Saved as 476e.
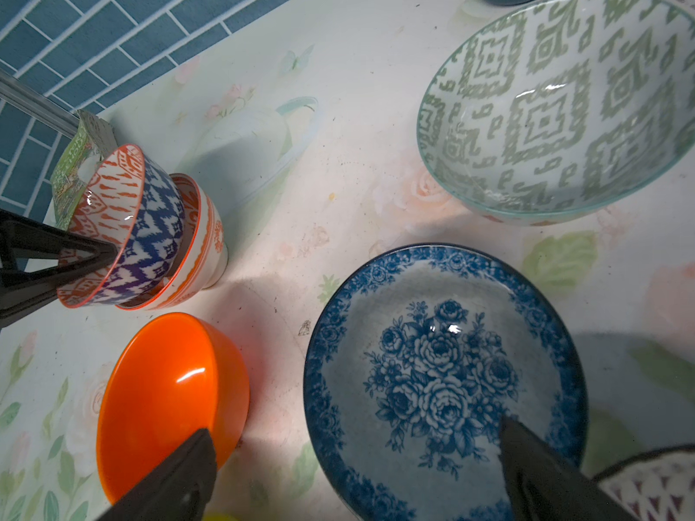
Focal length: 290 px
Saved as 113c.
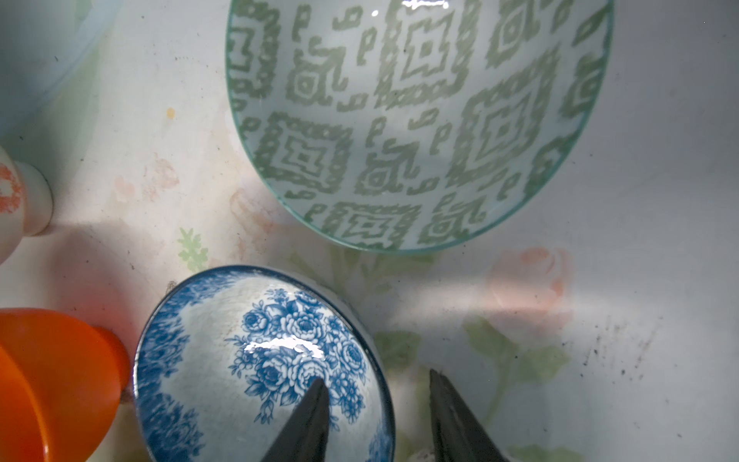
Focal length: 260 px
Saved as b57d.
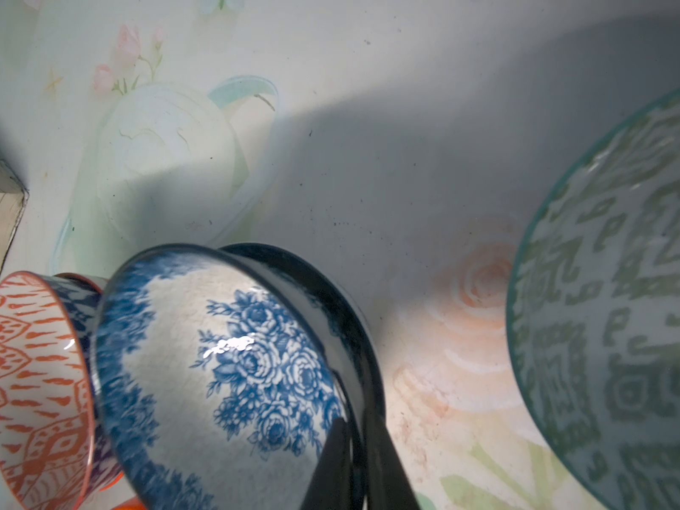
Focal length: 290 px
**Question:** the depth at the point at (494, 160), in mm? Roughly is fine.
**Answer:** 136 millimetres

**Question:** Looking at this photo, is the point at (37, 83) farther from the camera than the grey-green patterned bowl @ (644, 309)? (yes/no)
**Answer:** yes

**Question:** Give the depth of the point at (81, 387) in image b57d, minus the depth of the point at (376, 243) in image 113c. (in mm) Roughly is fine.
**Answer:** 101 millimetres

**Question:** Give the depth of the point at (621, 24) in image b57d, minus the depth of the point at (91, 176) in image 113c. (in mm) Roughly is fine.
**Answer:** -63 millimetres

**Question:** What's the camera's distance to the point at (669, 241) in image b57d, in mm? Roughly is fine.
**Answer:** 103 millimetres

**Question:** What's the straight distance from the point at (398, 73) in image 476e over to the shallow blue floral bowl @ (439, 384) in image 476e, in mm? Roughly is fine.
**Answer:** 245 millimetres

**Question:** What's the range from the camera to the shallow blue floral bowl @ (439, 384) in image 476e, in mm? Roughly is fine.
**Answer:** 164 millimetres

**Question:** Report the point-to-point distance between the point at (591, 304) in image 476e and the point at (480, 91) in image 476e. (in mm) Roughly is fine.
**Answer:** 135 millimetres

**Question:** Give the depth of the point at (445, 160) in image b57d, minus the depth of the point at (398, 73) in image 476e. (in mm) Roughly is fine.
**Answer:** -123 millimetres

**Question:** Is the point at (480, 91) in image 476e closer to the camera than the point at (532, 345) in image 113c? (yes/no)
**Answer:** no

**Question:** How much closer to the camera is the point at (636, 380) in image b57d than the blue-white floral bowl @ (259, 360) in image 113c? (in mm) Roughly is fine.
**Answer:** 49 millimetres

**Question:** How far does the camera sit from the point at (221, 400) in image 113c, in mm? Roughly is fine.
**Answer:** 144 millimetres

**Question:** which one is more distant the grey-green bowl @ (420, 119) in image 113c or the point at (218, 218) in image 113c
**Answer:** the point at (218, 218) in image 113c

